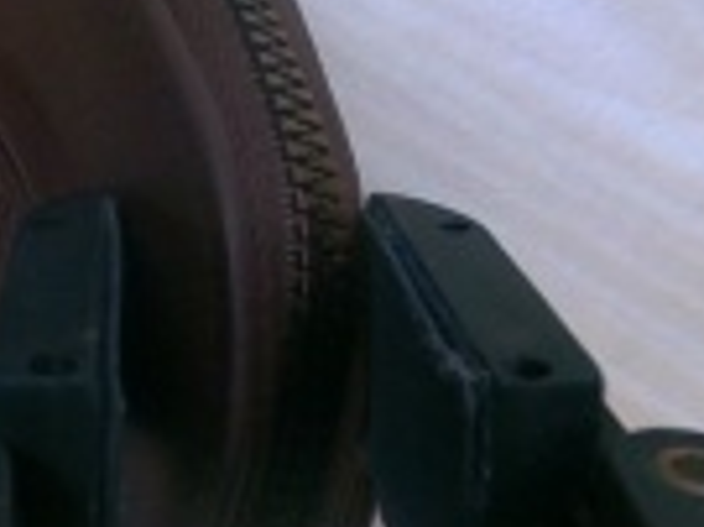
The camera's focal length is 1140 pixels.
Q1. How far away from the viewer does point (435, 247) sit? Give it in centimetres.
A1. The depth is 9.7 cm.

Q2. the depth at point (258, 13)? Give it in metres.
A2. Approximately 0.109 m.

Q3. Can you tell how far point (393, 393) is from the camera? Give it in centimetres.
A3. Roughly 9.4 cm from the viewpoint.

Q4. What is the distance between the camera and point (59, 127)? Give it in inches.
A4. I'd estimate 4.7 in.

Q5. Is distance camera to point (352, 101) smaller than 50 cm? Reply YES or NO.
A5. YES

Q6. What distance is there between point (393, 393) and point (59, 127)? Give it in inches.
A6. I'd say 1.9 in.

